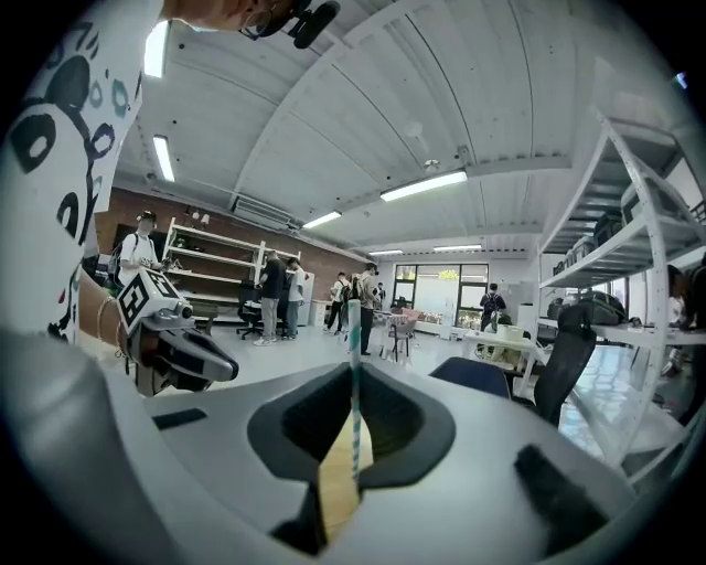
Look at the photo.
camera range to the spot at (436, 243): 4.55 m
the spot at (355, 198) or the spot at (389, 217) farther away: the spot at (389, 217)
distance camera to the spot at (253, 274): 3.89 m
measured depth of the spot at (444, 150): 1.65 m
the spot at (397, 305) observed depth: 5.77 m
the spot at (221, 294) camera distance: 3.39 m
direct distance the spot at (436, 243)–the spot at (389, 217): 1.76 m
